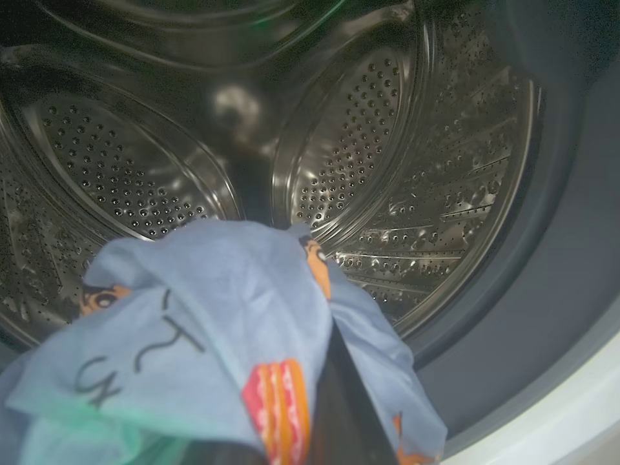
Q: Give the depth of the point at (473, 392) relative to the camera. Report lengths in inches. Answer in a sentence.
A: Its depth is about 7.8in.
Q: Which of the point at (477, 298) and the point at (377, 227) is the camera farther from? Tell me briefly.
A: The point at (377, 227), by depth.
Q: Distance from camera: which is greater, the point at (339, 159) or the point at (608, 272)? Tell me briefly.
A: Probably the point at (339, 159).
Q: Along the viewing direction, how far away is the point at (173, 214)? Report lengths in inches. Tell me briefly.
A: 17.5in or so.
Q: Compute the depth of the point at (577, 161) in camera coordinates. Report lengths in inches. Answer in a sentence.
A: Its depth is about 5.3in.
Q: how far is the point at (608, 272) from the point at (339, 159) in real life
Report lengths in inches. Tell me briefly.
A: About 13.4in.
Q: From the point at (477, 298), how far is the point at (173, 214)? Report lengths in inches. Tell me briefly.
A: Straight line: 15.4in.
